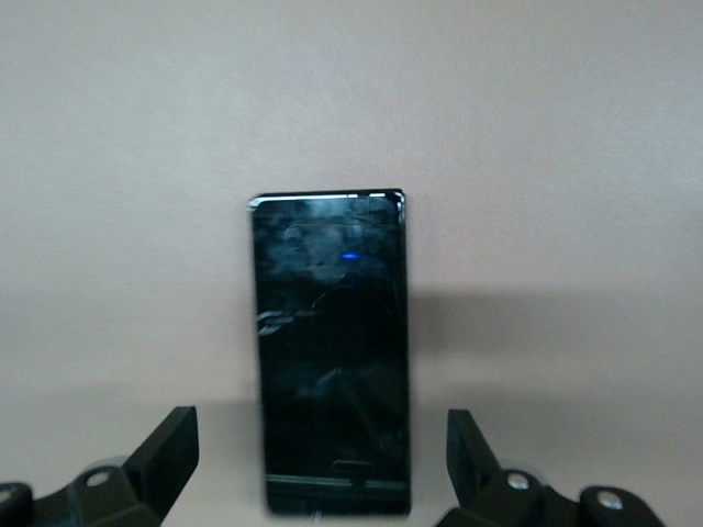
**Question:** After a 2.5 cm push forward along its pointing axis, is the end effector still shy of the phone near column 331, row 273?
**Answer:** yes

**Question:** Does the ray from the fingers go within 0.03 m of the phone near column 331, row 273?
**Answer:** no

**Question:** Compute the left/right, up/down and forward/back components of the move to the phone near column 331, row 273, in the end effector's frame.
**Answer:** right by 0.1 cm; up by 5.2 cm; forward by 3.7 cm

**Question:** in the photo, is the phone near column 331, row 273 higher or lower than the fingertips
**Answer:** higher

